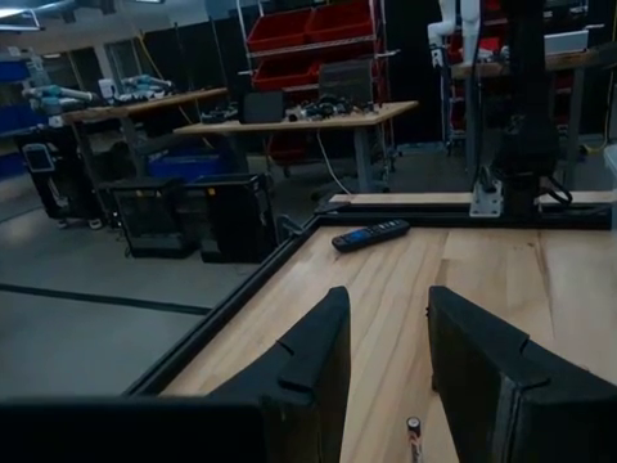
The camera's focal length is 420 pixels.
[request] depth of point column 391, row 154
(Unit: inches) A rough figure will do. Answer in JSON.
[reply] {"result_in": 146}
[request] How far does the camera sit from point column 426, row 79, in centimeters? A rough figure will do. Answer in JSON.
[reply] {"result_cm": 352}
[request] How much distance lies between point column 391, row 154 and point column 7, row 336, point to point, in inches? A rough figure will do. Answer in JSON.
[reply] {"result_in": 118}
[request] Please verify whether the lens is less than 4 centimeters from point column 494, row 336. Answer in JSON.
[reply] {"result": false}
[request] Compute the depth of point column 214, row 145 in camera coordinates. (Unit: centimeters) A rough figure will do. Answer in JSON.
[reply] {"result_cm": 359}
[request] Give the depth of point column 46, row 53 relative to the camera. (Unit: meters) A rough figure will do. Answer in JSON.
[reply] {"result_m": 5.34}
